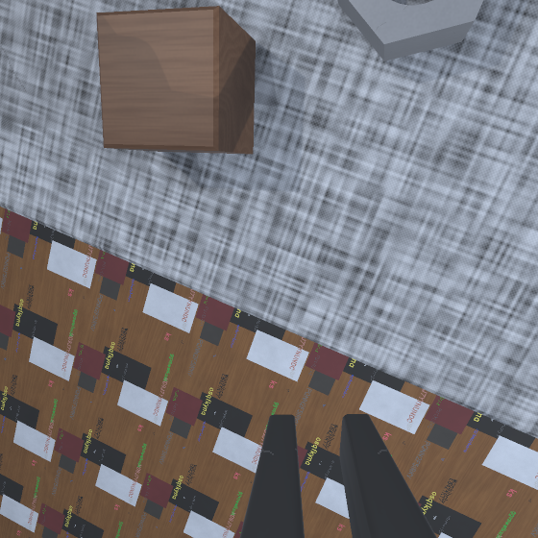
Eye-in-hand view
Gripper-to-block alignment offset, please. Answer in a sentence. Move the gripper 35 mm to the left and 67 mm up.
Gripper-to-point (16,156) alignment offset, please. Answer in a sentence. Move the gripper 111 mm to the left and 36 mm up.
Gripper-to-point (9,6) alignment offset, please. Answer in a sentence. Move the gripper 106 mm to the left and 89 mm up.
